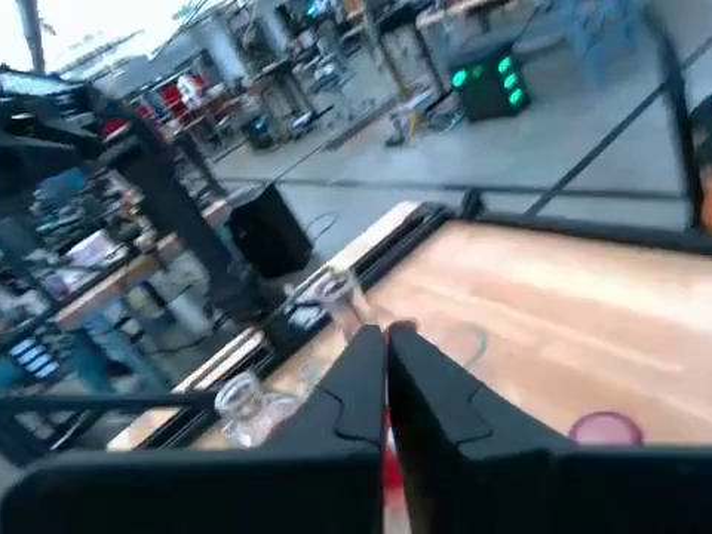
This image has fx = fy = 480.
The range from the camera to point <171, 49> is 4.548 meters.
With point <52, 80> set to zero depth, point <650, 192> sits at 1.723 meters.
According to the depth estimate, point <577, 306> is 0.568 meters from the camera.
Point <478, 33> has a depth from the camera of 3.880 meters.
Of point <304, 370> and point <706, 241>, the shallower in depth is point <706, 241>.
